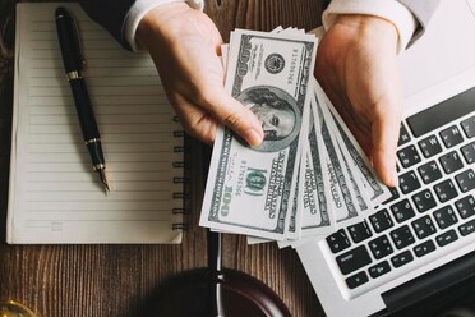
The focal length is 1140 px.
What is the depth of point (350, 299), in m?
0.888
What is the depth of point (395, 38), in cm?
88.5
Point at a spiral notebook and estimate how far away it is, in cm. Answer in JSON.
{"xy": [65, 157], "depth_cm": 91.6}
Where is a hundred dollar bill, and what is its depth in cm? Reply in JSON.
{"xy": [282, 122], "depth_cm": 88.7}
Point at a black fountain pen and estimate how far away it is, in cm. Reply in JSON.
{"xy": [79, 88], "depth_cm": 91.3}
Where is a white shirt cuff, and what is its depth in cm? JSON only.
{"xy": [372, 8], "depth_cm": 88.3}
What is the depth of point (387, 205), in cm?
89.9
